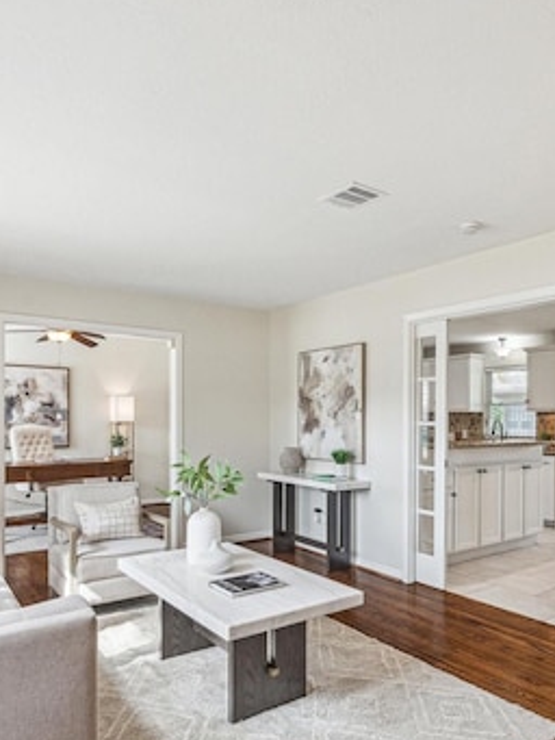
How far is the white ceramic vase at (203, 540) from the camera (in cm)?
302.9
